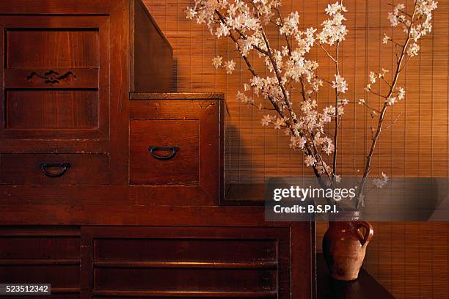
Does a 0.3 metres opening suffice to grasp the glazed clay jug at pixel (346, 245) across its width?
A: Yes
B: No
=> A
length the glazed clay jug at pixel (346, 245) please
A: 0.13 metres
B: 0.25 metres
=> B
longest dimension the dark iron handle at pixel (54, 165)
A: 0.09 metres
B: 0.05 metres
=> A
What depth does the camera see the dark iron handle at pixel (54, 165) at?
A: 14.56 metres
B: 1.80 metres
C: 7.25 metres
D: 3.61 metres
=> B
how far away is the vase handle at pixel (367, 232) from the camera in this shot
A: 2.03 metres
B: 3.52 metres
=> A
